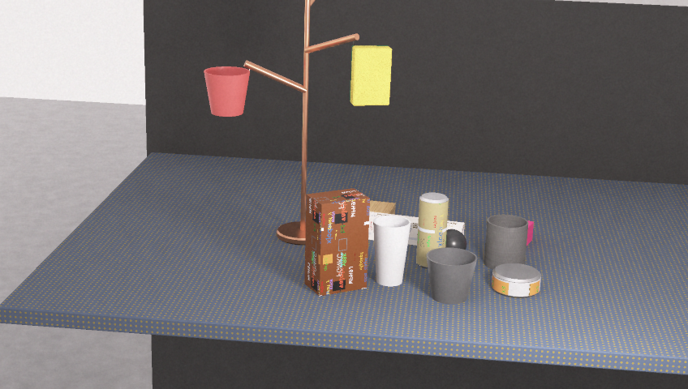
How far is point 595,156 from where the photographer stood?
8.662 feet

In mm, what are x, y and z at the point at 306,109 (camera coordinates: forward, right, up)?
(2141, -72, 161)

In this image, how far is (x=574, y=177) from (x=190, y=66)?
0.947 meters

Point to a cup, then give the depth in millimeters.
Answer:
(226, 90), 2060 millimeters

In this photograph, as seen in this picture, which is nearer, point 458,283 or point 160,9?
point 458,283

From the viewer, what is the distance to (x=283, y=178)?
8.479 feet

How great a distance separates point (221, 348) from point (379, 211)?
81.4cm

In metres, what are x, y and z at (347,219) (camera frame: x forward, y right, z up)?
(1.924, 0.006, -0.042)

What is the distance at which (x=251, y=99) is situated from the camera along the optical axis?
2688 mm

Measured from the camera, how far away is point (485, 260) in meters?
2.105

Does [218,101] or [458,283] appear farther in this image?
[218,101]

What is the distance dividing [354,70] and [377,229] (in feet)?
0.937

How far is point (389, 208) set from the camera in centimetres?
230.2

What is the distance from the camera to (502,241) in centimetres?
206.4

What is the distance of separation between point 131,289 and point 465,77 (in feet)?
3.376

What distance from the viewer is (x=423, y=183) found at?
2.582 m

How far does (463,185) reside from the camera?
2.580 meters

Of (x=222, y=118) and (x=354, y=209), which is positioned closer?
(x=354, y=209)
